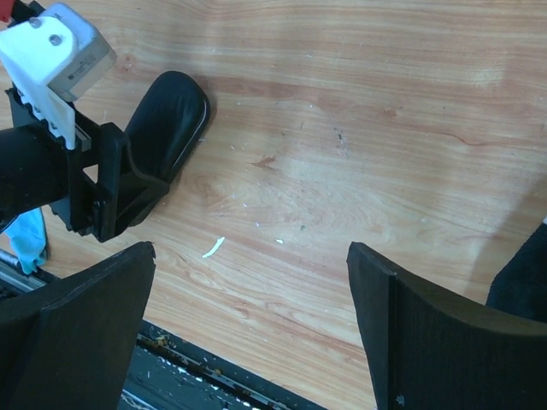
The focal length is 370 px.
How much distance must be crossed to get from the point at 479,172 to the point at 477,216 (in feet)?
0.101

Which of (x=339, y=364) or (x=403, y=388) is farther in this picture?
(x=339, y=364)

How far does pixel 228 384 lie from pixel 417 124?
0.305 m

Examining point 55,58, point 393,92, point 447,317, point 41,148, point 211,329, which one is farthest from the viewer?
point 211,329

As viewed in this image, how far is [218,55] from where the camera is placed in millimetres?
336

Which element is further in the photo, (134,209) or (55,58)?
(134,209)

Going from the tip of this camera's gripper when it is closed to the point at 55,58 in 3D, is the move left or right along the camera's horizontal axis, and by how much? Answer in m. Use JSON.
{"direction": "left", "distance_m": 0.109}

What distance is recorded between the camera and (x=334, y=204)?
306 millimetres

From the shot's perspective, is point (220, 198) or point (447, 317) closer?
point (447, 317)

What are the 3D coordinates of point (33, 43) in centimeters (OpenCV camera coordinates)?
(-13.0, -8.7, 19.3)

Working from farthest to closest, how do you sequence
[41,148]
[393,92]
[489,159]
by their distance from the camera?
[393,92], [489,159], [41,148]

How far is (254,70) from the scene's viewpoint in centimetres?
32.3

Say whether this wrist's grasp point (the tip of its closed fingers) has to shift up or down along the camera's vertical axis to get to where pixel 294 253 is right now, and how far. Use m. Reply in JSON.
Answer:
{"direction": "down", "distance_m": 0.024}

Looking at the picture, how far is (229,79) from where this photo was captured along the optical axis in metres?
0.334

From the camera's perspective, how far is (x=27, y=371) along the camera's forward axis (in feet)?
0.230

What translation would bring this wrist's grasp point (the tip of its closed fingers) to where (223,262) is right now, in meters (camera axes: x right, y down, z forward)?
(-0.039, 0.037, 0.209)

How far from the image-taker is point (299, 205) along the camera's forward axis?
319mm

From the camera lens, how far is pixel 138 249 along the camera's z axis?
0.435ft

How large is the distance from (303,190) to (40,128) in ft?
0.654

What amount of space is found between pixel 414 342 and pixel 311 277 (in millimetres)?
237

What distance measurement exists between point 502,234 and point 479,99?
3.74 inches

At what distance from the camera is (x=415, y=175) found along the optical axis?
0.911ft

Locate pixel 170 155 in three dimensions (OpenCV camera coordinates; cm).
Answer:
(-9.6, -4.7, 34.0)

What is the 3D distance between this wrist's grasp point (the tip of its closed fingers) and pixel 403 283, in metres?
0.068

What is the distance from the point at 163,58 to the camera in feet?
1.187

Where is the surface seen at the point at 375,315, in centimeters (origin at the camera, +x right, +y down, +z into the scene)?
(3.2, 3.4, 11.4)

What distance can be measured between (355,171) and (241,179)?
10.5 cm
